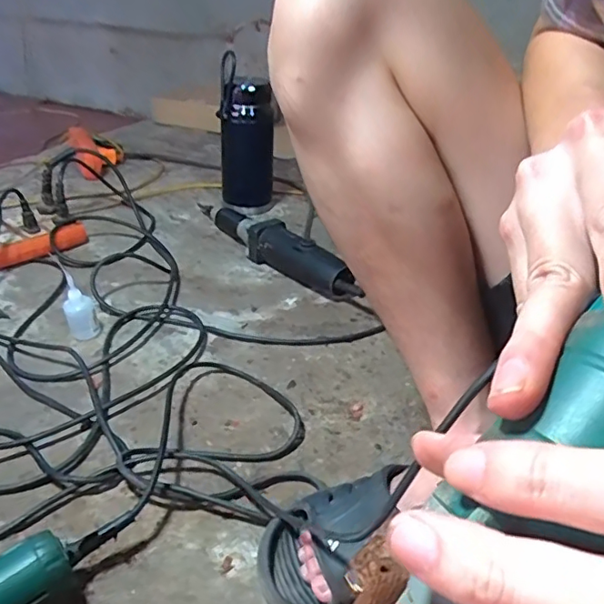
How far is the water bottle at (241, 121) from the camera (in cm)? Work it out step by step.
Edge pixels: (234, 52), (234, 208)
Actual size: about 29.0 cm
Size in pixels = 208 - 52 = 156 px
Focal length: about 550 px
Depth = focal length * actual size / size in pixels = 550 * 29.0 / 156 = 102.2 cm
